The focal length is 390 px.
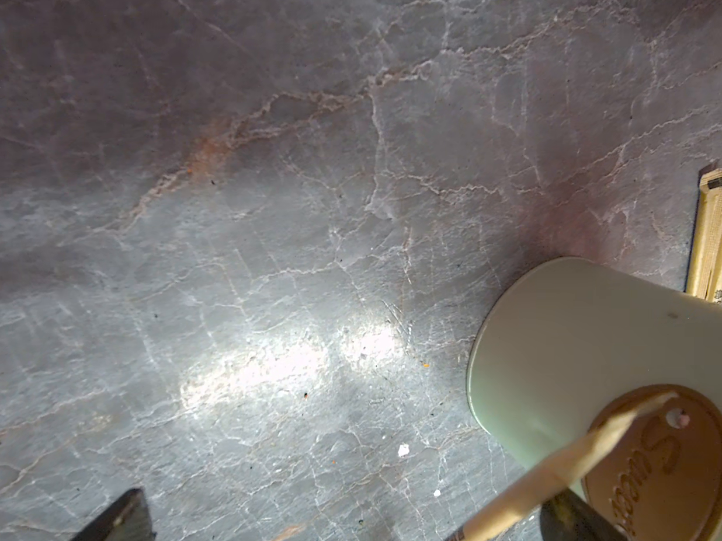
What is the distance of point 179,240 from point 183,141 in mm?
31

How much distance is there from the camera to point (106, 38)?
0.111 metres

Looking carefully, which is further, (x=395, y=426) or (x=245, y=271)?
(x=395, y=426)

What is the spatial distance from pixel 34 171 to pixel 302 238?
84mm

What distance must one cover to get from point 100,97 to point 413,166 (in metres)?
0.109

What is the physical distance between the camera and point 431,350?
193 mm

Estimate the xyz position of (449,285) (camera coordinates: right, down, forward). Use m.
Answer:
(0.041, 0.007, 0.185)

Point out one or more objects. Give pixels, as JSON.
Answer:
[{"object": "lone straw", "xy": [517, 499]}]

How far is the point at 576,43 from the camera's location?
175 millimetres

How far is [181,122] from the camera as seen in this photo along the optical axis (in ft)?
0.407

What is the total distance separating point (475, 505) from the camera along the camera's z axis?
0.243 m

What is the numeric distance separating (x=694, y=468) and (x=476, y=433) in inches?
4.53

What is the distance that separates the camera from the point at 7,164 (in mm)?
109

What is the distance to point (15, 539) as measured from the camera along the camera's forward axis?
5.44 inches

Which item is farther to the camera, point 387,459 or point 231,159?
point 387,459

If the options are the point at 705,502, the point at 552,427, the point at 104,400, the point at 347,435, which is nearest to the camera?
the point at 705,502

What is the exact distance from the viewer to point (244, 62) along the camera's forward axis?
127 mm

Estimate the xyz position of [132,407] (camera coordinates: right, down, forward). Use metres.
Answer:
(-0.086, 0.048, 0.142)
